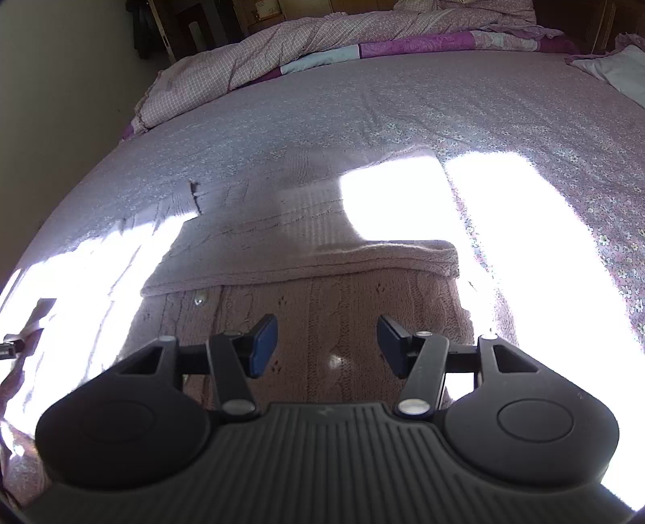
1. Tell me the distance from the camera to the floral bed sheet at (403, 113).
(1) 0.414m
(2) 0.747m
1
2. which is nearer, point (502, 85) or the rumpled checked quilt at (281, 53)
(1) point (502, 85)
(2) the rumpled checked quilt at (281, 53)
1
3. What's the distance to point (276, 245) from the camera position?
(1) 0.451m
(2) 0.256m
2
4. Camera-to-point (355, 362) range?
(1) 0.170m
(2) 0.341m
1
5. Could you estimate how far point (294, 250) is from the camera?
(1) 0.122m
(2) 0.060m
(3) 0.247m
(4) 0.030m
3
6. Say the depth of point (243, 301).
(1) 0.424m
(2) 0.222m
(3) 0.117m
(4) 0.809m
2
7. Which is farther out, point (353, 144) or point (518, 236)?
(1) point (353, 144)
(2) point (518, 236)
1
